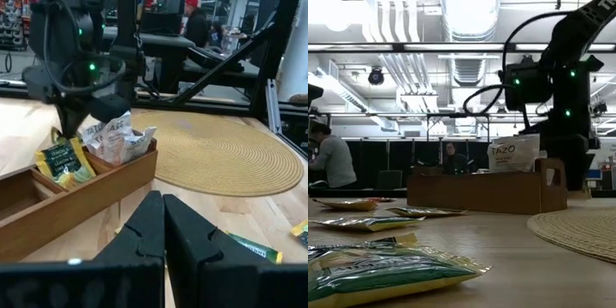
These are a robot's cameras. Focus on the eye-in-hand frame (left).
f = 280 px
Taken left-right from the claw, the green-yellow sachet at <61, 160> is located 109 millimetres to the left.
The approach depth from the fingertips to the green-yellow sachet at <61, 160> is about 225 millimetres.
